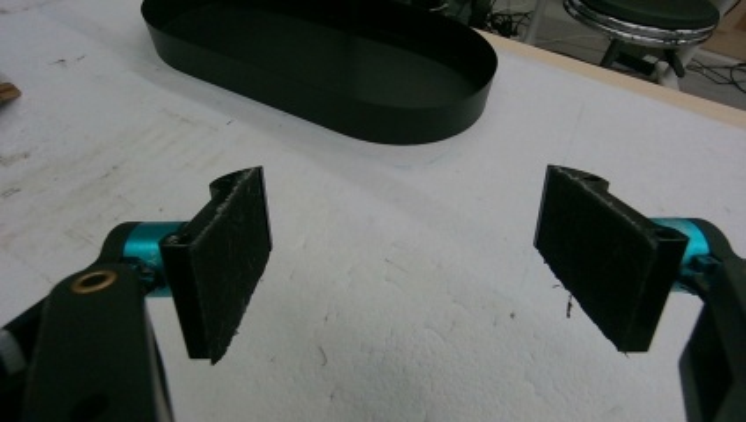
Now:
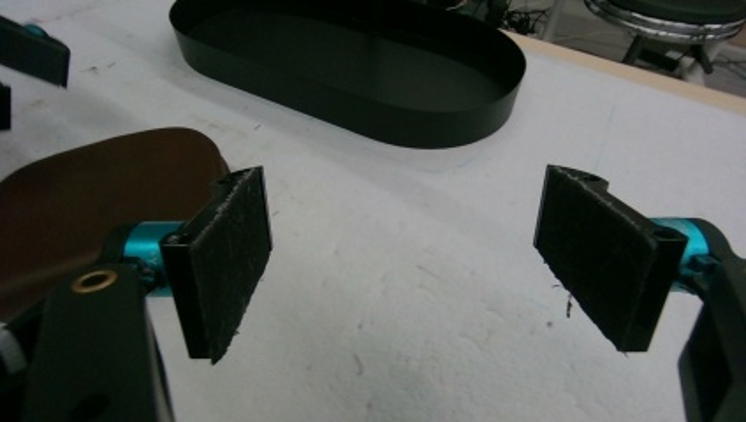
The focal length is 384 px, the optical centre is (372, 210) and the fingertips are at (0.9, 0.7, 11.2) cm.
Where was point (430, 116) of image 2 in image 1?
[401, 113]
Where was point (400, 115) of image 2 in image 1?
[372, 111]
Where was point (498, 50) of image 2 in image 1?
[472, 49]
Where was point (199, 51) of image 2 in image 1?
[173, 46]
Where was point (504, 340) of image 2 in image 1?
[467, 330]
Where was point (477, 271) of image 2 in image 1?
[444, 264]
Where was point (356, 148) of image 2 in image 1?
[328, 144]
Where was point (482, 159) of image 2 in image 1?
[453, 155]
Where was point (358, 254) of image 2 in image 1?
[326, 247]
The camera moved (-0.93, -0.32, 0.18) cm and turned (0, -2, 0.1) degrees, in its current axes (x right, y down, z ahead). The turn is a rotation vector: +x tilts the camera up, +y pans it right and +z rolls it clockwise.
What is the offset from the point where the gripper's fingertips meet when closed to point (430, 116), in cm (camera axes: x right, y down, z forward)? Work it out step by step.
In image 1: (401, 113)
Lens distortion: small
Without the rotation = (401, 113) rotated by (0, 2, -0.1) degrees = (414, 113)
Parallax in x = 414 - 430 = -16 px
Pixels from centre = 414 - 372 = 42 px
Depth = (focal length * move right - pixels from centre * move ahead) / parallax = (384 * (-0.93) - 42 * 0.18) / (-16) = (-357.12 - 7.56) / (-16) = -364.68 / (-16) = 22.8 cm
Right of the camera = (x - centre x) * depth / focal length = (430 - 372) * 22.8 / 384 = 3.4 cm
Down from the camera = (y - centre y) * depth / focal length = (116 - 210) * 22.8 / 384 = -5.6 cm
From the fingertips = (right, down, depth) - fingertips = (3.4, -5.6, 22.8) - (0.9, 0.7, 11.2) = (2.5, -6.3, 11.6) cm
Between the fingers? no
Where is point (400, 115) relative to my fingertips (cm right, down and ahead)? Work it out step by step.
In image 1: (372, 111)
Lens distortion: small
Without the rotation = (372, 111) rotated by (0, 2, -0.1) degrees = (385, 111)
Parallax in x = 385 - 400 = -15 px
Pixels from centre = 385 - 372 = 13 px
Depth = (focal length * move right - pixels from centre * move ahead) / parallax = (384 * (-0.93) - 13 * 0.18) / (-15) = (-357.12 - 2.34) / (-15) = -359.46 / (-15) = 24.0 cm
Right of the camera = (x - centre x) * depth / focal length = (400 - 372) * 24.0 / 384 = 1.8 cm
Down from the camera = (y - centre y) * depth / focal length = (115 - 210) * 24.0 / 384 = -5.9 cm
From the fingertips = (right, down, depth) - fingertips = (1.8, -5.9, 24.0) - (0.9, 0.7, 11.2) = (0.9, -6.6, 12.8) cm
Between the fingers? no
